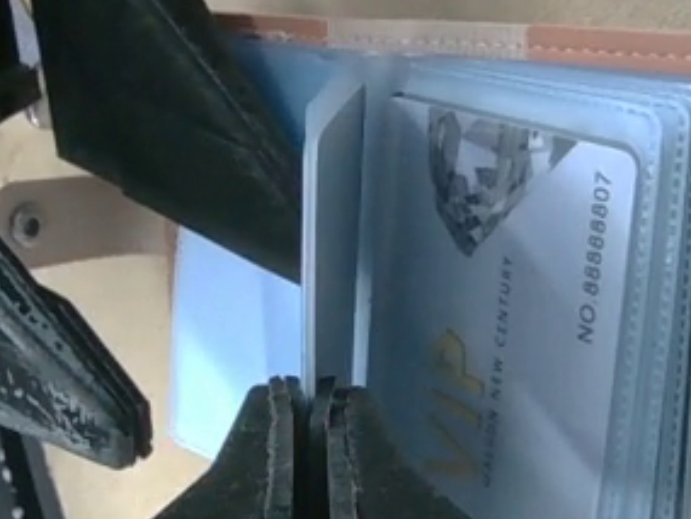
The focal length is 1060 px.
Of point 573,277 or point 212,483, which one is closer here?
point 212,483

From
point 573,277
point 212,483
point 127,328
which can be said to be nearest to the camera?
point 212,483

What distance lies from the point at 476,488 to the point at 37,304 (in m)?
0.073

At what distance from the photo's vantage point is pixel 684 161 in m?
0.138

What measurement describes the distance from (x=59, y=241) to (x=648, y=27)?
14.7 cm

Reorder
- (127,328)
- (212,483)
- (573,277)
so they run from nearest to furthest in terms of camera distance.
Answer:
(212,483), (573,277), (127,328)

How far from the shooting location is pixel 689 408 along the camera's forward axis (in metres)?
0.148

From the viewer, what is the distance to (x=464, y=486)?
17.0cm

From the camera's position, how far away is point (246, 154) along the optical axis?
18.8 centimetres

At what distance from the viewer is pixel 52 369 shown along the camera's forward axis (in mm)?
160

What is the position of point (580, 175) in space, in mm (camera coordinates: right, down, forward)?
(32, -12, 146)

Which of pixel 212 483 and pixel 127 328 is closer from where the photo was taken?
pixel 212 483

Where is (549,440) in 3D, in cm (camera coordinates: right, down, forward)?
(3.0, 2.6, 15.6)

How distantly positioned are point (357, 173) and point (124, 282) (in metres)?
0.184

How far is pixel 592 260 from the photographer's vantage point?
0.147 metres

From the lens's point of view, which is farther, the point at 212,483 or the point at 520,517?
the point at 520,517

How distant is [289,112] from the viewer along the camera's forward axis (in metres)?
0.194

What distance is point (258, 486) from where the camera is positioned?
0.099m

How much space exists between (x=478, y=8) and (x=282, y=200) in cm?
5.5

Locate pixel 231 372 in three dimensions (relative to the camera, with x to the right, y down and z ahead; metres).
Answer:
(-0.024, 0.023, 0.225)

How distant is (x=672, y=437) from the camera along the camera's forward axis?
14.8cm

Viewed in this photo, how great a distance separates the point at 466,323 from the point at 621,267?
0.028 metres

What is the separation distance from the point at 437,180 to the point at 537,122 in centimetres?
2.0
